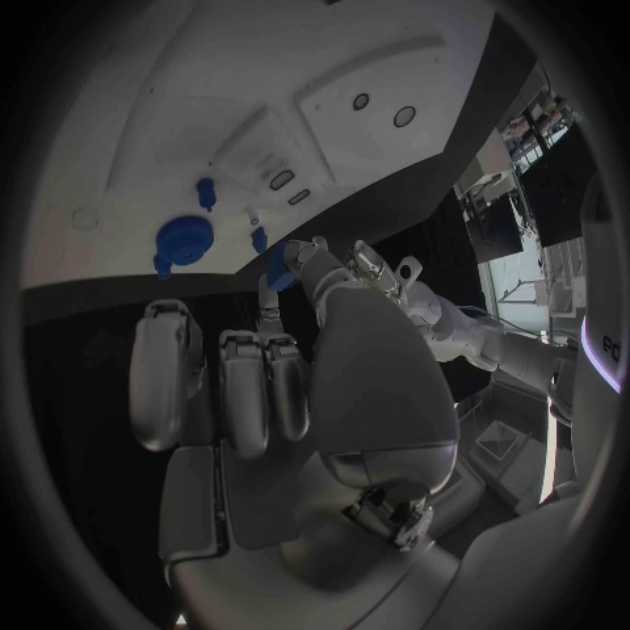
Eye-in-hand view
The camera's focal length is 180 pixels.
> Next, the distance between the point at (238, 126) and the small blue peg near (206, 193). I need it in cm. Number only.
4.8
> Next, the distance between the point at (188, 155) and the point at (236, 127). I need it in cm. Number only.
3.6
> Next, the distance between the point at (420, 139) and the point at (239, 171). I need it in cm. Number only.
18.2
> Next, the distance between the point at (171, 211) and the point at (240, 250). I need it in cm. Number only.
13.4
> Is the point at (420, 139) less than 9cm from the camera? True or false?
False
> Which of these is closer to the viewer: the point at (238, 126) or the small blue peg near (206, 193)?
point at (238, 126)
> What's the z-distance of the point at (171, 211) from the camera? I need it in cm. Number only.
11.5
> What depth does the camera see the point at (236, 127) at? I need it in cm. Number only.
8.4
